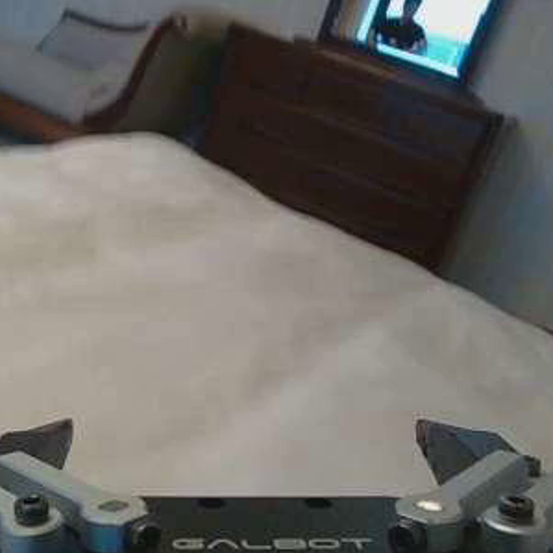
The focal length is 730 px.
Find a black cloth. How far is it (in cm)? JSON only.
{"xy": [398, 32], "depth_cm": 313.4}
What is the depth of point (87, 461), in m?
0.541
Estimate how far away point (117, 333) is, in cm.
73.7
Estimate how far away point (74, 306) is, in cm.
76.5
